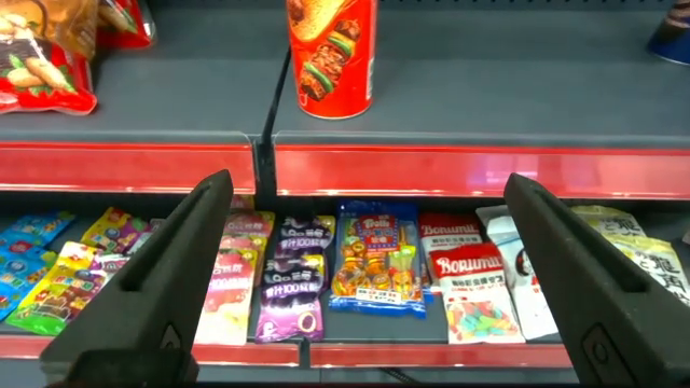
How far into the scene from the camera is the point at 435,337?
1.898 feet

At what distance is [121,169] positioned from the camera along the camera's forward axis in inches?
11.20

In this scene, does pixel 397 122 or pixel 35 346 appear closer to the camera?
pixel 397 122

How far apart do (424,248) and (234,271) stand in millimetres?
350

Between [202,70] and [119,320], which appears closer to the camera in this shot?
[119,320]

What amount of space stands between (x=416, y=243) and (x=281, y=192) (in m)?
0.438

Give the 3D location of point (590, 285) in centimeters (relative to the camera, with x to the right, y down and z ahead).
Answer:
(6.0, 2.0, 8.5)

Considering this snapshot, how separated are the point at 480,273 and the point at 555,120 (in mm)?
379

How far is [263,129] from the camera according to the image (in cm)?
28.1

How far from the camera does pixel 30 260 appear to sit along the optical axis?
2.151 feet

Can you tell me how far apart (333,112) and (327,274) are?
0.407 m

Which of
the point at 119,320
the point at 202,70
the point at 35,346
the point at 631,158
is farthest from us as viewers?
the point at 35,346

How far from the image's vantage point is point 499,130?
10.95 inches

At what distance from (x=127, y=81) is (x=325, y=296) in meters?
0.430

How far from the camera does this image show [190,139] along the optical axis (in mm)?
277

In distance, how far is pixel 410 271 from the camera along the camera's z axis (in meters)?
0.630

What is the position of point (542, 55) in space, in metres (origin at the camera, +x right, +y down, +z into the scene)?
(0.218, -0.160, 0.381)

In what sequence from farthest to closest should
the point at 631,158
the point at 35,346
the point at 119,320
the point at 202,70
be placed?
the point at 35,346 → the point at 202,70 → the point at 631,158 → the point at 119,320

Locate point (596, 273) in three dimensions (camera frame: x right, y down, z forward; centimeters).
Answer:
(6.2, 1.7, 8.5)

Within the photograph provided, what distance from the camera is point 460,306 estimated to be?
594mm

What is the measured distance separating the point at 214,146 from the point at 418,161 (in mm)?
160

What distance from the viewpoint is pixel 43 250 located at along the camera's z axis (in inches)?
26.53

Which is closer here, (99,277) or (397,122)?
(397,122)
